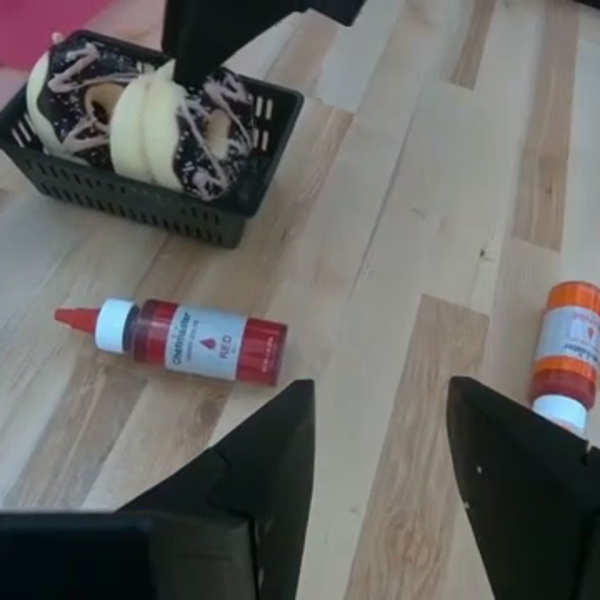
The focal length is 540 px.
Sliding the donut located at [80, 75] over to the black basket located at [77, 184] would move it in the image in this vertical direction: down.
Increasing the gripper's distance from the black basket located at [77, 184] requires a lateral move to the right.
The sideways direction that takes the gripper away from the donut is right.
